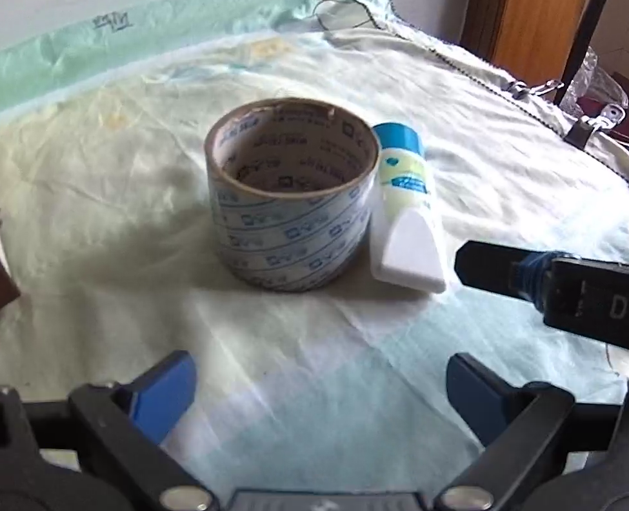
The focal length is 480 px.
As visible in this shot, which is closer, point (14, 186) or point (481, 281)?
point (481, 281)

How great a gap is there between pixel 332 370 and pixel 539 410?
0.125 metres

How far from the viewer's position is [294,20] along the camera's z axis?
0.439m

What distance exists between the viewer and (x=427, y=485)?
162 millimetres

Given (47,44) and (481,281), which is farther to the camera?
(47,44)

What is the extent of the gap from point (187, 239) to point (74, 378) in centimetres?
9.4

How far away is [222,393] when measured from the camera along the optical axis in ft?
0.618

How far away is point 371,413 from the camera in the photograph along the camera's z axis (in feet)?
0.612

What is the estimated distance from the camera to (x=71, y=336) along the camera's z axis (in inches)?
7.89

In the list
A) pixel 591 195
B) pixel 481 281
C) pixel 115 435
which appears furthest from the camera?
pixel 591 195

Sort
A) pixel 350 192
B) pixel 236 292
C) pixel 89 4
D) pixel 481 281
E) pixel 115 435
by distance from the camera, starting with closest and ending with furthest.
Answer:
pixel 115 435
pixel 481 281
pixel 350 192
pixel 236 292
pixel 89 4

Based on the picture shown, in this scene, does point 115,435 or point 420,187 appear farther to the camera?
point 420,187

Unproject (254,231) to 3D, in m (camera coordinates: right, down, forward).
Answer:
(-0.025, -0.010, 0.202)

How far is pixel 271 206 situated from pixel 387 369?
0.277ft

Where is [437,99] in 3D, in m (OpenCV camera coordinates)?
(0.099, -0.125, 0.365)

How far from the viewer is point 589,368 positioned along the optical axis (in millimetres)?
199

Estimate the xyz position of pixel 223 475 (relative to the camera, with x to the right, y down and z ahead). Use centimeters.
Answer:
(-3.4, 8.3, 16.5)

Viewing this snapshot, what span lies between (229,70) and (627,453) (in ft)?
1.239

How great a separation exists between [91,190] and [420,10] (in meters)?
0.505

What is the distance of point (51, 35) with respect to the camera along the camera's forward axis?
314 mm

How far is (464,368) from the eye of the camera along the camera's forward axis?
12.0 cm

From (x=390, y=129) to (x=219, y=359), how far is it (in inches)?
6.86

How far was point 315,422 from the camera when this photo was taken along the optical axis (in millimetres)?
183
